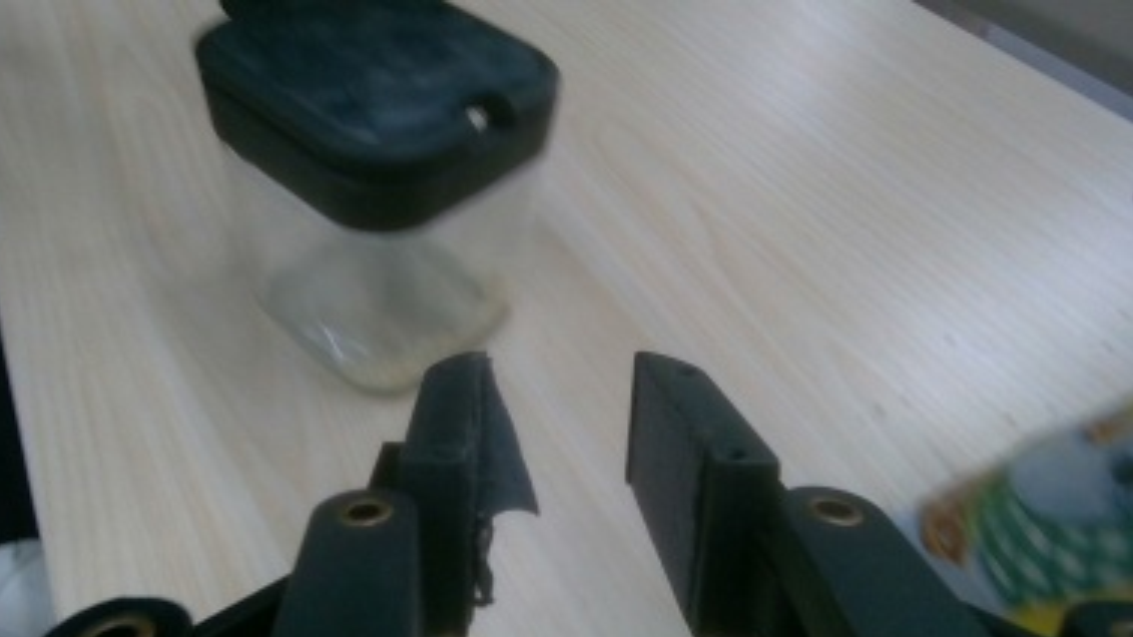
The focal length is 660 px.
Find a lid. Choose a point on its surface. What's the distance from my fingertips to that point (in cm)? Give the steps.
Where the fingertips would meet: at (549, 398), depth ≈ 11.2 cm
Lid: at (380, 97), depth ≈ 14.5 cm
Forward = object depth − fingertip depth = 14.5 − 11.2 = 3.3 cm
Right of the fingertips ≈ -3.5 cm
Down from the fingertips ≈ -6.5 cm
Straight-line distance = √(forward² + right² + down²) = √(3.3² + (-3.5)² + (-6.5)²) = 8.1 cm
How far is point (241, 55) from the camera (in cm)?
14.8
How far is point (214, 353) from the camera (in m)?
0.206
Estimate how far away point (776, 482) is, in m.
0.075
